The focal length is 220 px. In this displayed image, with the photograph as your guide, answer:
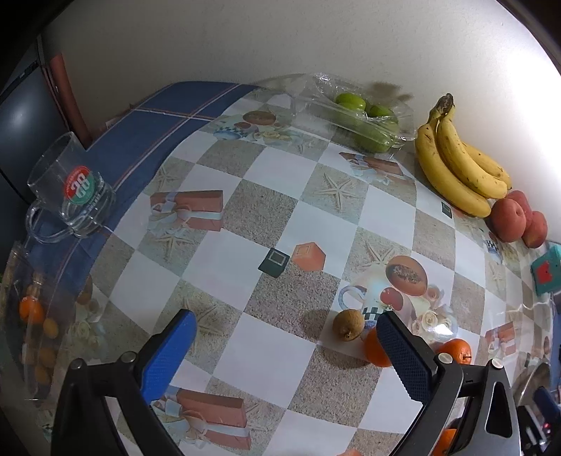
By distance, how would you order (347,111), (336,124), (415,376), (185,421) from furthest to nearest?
1. (336,124)
2. (347,111)
3. (185,421)
4. (415,376)

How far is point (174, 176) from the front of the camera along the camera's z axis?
0.237 m

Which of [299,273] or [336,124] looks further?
[336,124]

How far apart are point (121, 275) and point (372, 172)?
1.038 ft

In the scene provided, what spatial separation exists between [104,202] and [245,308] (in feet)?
0.746

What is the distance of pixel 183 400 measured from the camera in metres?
0.124

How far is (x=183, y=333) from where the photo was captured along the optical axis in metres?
0.089

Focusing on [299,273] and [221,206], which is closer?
[299,273]

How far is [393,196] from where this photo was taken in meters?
0.236

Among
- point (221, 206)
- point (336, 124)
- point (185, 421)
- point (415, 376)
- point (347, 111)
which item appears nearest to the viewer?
point (415, 376)

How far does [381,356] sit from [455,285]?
0.140 meters

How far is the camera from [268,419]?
4.77 inches

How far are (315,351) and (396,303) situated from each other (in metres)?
0.090

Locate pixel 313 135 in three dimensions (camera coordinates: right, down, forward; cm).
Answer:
(4.6, -13.3, 28.9)

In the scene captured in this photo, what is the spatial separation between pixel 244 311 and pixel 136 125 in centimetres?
39.5

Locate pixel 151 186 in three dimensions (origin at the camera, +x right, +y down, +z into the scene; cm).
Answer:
(-16.0, -5.5, 23.3)

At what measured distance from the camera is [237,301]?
0.566ft

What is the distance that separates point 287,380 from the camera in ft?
0.460

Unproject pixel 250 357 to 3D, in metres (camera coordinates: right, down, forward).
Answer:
(-0.025, 0.102, 0.150)

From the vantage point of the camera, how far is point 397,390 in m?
0.131

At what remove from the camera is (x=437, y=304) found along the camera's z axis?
17.2 centimetres

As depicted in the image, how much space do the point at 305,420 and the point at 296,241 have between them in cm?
16.2

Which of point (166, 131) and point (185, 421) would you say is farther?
point (166, 131)
